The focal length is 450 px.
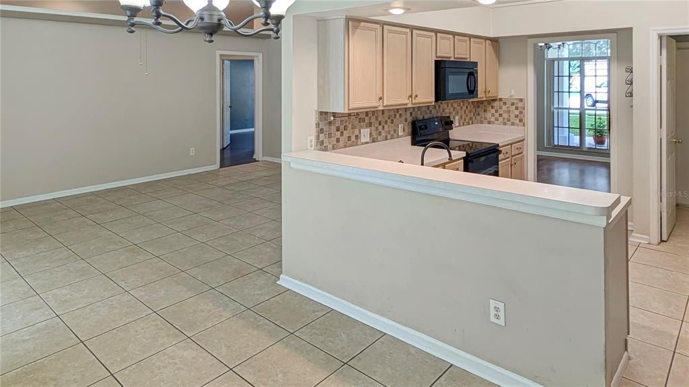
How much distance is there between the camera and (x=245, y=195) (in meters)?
6.04

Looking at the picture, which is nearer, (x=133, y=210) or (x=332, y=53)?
(x=332, y=53)

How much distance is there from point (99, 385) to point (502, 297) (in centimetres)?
199

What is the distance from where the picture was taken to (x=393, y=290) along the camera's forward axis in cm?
257

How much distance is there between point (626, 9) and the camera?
3.94 m

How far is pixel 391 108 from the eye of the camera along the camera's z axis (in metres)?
3.92

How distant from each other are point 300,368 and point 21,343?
5.38 ft

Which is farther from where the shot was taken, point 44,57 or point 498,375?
point 44,57

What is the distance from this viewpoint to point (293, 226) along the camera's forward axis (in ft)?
10.2

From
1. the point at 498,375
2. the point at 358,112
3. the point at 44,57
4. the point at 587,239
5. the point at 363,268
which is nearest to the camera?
the point at 587,239

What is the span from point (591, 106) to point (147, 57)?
8.02 meters

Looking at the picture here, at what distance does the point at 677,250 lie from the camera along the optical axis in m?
3.81

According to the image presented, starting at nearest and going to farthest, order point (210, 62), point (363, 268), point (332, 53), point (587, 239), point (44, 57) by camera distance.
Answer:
point (587, 239) < point (363, 268) < point (332, 53) < point (44, 57) < point (210, 62)

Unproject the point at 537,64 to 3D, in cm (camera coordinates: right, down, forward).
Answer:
(391, -261, 903)

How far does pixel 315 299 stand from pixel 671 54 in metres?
3.84

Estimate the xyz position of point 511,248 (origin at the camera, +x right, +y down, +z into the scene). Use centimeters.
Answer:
(76, 25, 204)

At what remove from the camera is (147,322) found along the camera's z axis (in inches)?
110

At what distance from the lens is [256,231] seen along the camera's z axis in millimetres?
4555

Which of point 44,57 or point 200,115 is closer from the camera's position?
point 44,57

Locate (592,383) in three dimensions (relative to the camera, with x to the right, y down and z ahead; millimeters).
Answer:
(1054, 806, 1892)

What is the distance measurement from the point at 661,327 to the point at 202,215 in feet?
14.3

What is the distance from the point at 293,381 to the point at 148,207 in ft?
13.0

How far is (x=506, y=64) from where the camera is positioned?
5430mm
